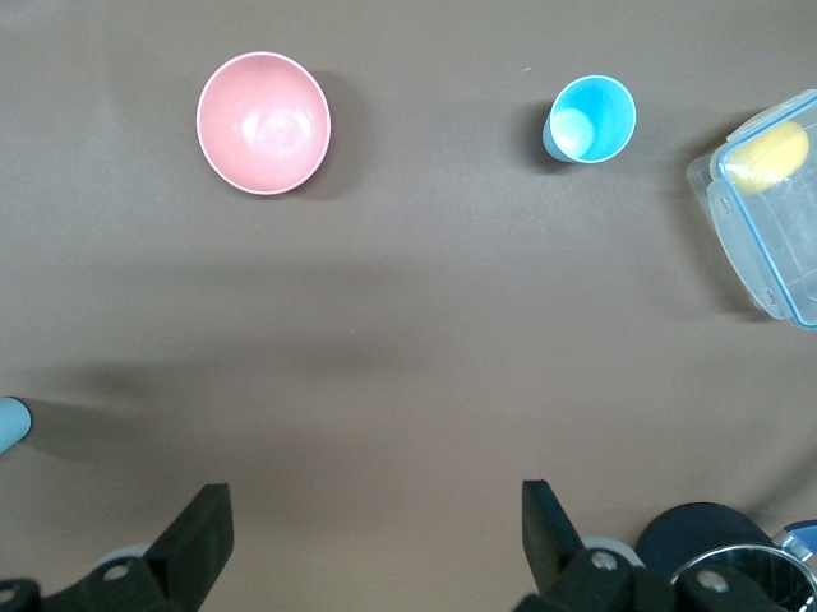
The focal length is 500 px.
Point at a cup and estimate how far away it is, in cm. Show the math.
Location: (591, 120)
Edge pixels: (589, 75), (589, 162)
Span in pixels = 162 - 75 = 87 px
Physical span: about 8.3 cm
Distance from the camera = focal length * physical span / span in pixels = 500 * 8.3 / 87 = 47.7 cm
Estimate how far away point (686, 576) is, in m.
0.097
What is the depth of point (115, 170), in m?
0.549
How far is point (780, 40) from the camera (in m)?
0.492
